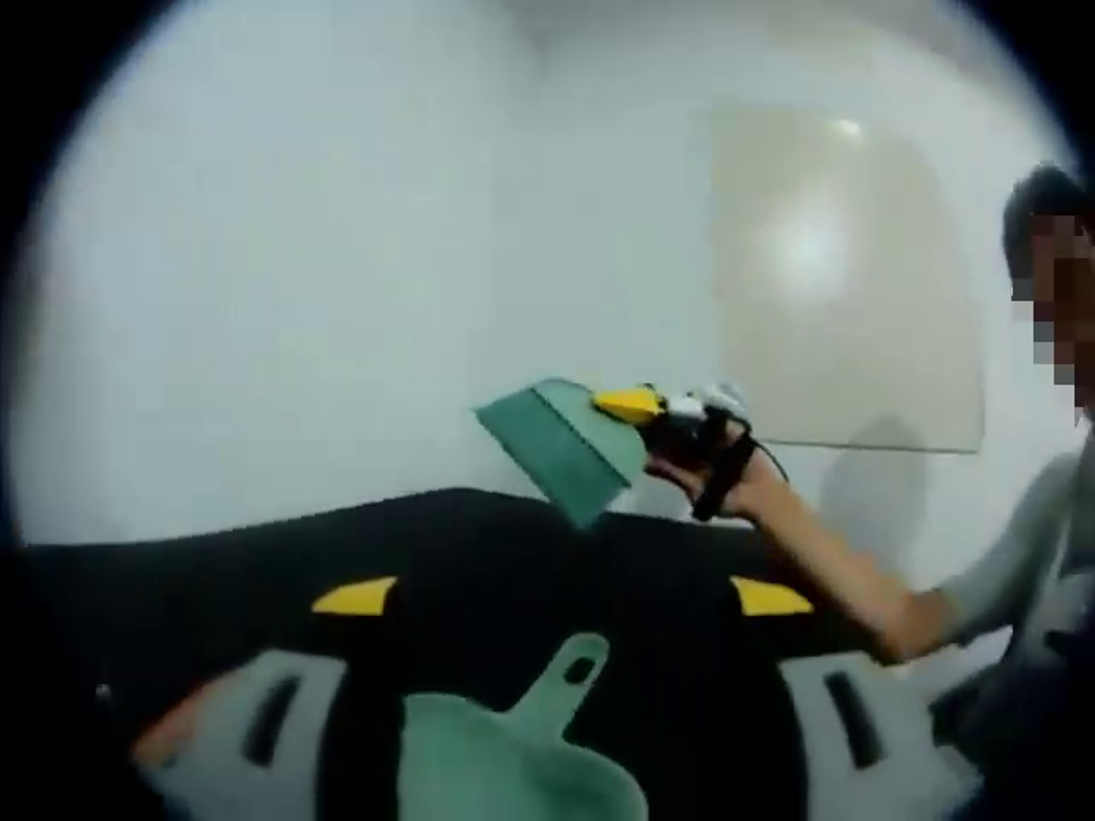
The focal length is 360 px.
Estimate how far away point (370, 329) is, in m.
0.52
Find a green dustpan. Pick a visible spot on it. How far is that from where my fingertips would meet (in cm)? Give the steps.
Where the fingertips would meet: at (558, 553), depth ≈ 12.4 cm
Green dustpan: at (579, 454), depth ≈ 26.1 cm
Ahead = object depth - fingertip depth = 26.1 - 12.4 = 13.7 cm
Right of the fingertips ≈ 1.3 cm
Down from the fingertips ≈ -2.2 cm
Distance = sqrt(ahead^2 + right^2 + down^2) = sqrt(13.7^2 + 1.3^2 + (-2.2)^2) = 13.9 cm
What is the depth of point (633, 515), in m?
0.57
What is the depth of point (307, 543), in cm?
32.7
